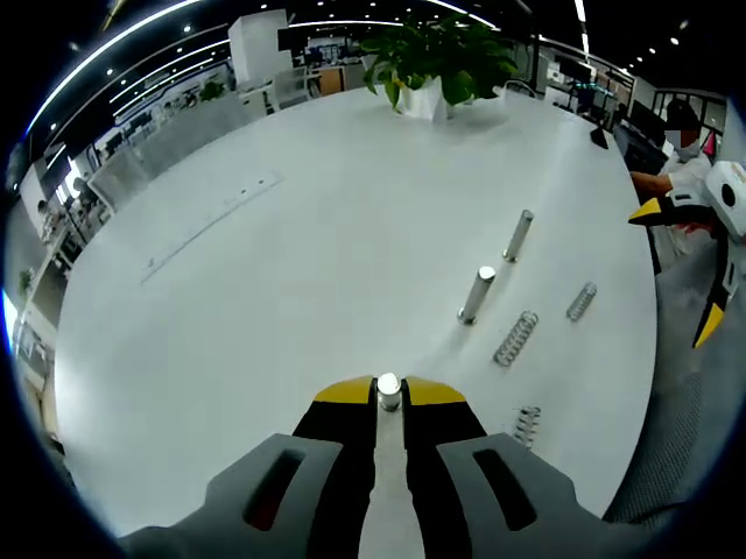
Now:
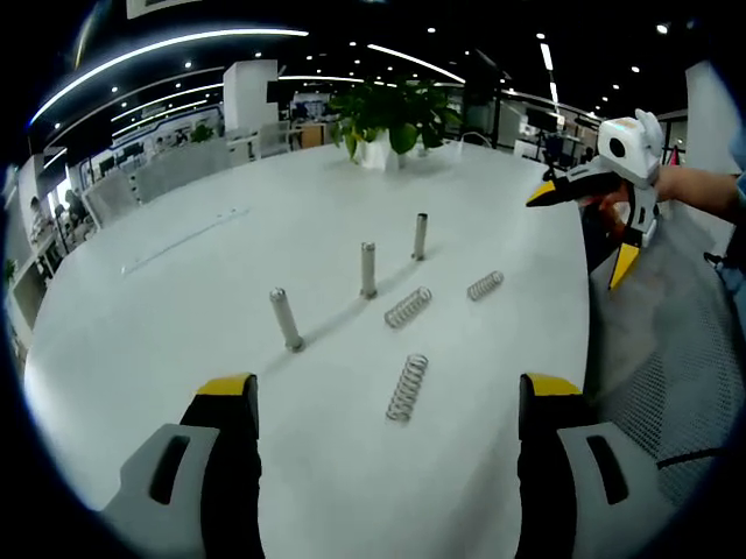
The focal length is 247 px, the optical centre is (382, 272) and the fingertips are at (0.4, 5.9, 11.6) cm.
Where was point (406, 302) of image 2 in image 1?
[514, 335]
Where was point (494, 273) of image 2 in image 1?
[588, 285]
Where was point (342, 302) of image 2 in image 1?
[430, 326]
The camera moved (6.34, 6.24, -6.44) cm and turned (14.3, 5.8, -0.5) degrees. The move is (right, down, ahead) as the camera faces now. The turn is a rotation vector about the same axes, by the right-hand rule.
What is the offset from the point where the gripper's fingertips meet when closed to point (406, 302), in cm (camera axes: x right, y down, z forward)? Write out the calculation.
In image 1: (514, 335)
Lens distortion: large, but it has little effect on this depth
Without the rotation = (514, 335) rotated by (-14.3, -5.8, 0.5) degrees = (494, 403)
Shift in y = 403 - 302 = 101 px
Pixels from centre = 403 - 272 = 131 px
Depth = (focal length · move down - pixels from centre · move ahead) / shift = (247 · 6.24 - 131 · (-6.44)) / 101 = (1541.28 - (-843.64)) / 101 = 2384.92 / 101 = 23.6 cm
Right of the camera = (x - centre x) · depth / focal length = (406 - 382) · 23.6 / 247 = 2.3 cm
Down from the camera = (y - centre y) · depth / focal length = (302 - 272) · 23.6 / 247 = 2.9 cm
Offset = (right, down, depth) - fingertips = (2.3, 2.9, 23.6) - (0.4, 5.9, 11.6) = (1.9, -3.0, 12.0) cm
Between the fingers? no
